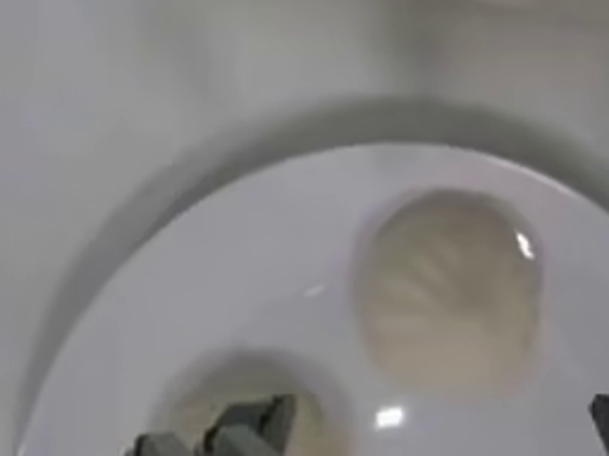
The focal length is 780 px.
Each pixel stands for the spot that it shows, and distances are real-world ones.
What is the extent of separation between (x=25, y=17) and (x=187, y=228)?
11.4cm

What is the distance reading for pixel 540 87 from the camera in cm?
35.4

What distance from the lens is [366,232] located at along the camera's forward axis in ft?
1.097

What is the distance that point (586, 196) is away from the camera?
1.165 feet

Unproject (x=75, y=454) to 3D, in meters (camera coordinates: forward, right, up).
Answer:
(0.322, -0.088, -0.089)

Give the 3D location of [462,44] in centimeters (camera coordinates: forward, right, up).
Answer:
(35.2, 7.3, 8.4)

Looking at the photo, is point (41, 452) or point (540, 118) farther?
point (540, 118)

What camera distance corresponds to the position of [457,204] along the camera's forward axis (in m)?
0.333

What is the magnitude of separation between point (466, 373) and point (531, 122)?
119 millimetres

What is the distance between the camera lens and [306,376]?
340mm

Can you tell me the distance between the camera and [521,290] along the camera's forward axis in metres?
0.343

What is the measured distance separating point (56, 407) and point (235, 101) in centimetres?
14.3

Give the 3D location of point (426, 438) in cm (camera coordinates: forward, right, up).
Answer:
(34.5, 5.5, -9.4)

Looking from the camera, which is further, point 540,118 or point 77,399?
point 540,118

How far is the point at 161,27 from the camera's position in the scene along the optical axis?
34.5 centimetres

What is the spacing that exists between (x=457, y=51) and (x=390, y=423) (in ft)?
0.560

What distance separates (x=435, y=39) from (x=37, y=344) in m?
0.216

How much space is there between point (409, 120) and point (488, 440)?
0.489 feet

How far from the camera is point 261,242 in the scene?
1.077 ft

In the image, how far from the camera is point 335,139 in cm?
34.9
